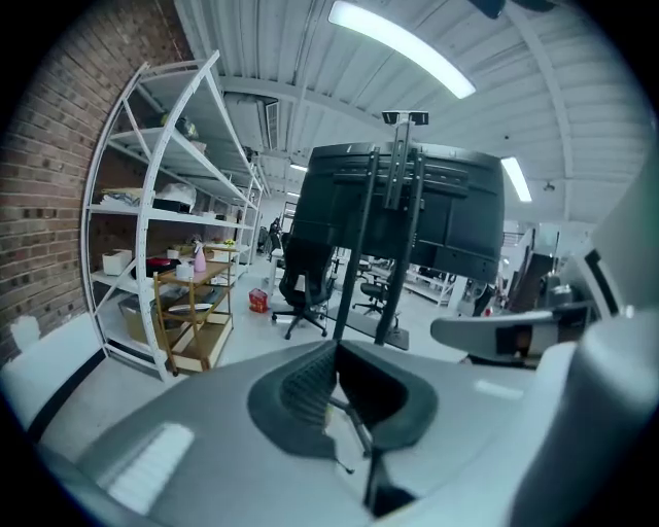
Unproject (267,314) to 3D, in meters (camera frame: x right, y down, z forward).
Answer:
(-0.828, 0.626, 1.826)

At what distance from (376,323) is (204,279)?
1043 millimetres

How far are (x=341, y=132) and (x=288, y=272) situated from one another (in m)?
2.425

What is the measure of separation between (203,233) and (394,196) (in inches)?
107.54

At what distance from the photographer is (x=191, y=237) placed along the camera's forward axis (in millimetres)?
1672

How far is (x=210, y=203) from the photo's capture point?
2.050m

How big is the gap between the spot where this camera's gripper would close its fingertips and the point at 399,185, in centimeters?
73.4

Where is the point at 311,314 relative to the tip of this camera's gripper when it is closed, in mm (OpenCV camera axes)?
(-286, 589, 1839)

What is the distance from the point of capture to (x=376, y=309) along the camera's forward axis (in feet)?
8.138

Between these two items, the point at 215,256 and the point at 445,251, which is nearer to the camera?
the point at 445,251

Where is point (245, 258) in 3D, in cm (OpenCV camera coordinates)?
(-202.0, -14.1, 331.9)

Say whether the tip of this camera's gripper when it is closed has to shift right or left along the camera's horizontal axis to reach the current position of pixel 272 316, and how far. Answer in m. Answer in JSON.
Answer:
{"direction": "left", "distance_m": 0.729}

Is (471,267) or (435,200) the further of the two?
(435,200)

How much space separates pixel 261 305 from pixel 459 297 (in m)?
4.895

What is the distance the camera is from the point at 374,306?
8.224 ft

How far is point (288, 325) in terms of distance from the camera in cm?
171.0

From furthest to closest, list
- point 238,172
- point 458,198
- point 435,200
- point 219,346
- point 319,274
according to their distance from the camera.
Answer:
point 238,172 > point 319,274 > point 219,346 > point 435,200 > point 458,198

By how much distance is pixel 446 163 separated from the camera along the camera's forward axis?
0.610 m

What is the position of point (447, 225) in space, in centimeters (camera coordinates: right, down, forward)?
(53.8, -18.4, 62.5)

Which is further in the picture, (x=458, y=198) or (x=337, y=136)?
(x=337, y=136)

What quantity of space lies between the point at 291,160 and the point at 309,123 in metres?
1.165

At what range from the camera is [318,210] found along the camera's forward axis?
0.923 meters

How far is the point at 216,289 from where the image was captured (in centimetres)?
114.2

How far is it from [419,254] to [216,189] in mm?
2278

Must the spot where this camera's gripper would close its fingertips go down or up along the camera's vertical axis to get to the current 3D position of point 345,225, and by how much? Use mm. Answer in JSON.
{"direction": "up", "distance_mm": 267}

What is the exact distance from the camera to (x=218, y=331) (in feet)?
3.755

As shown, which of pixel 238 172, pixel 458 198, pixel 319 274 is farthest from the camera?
pixel 238 172
